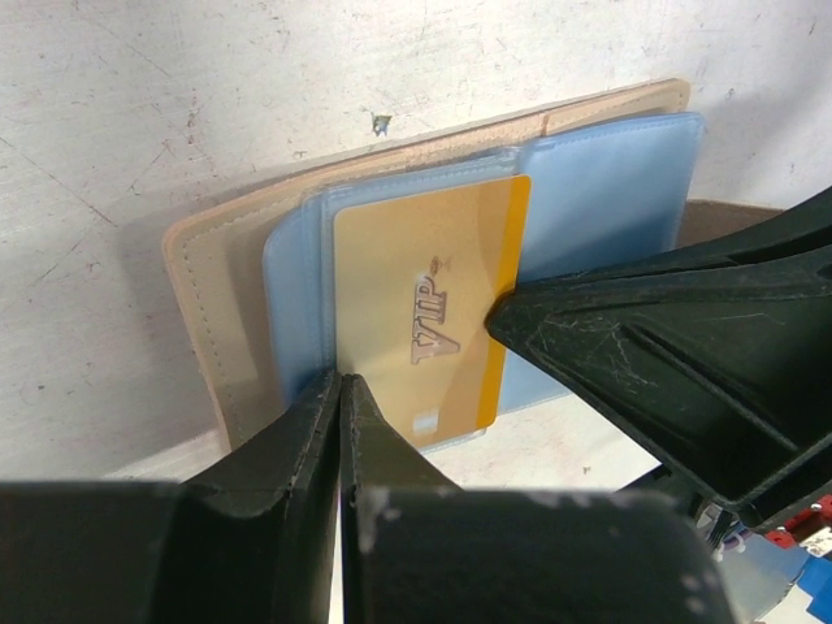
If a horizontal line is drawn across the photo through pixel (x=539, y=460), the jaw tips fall above it.
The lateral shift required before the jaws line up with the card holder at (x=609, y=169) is 0.07 m to the right.
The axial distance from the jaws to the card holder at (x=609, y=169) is 0.05 m.
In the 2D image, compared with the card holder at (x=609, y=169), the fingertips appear lower.
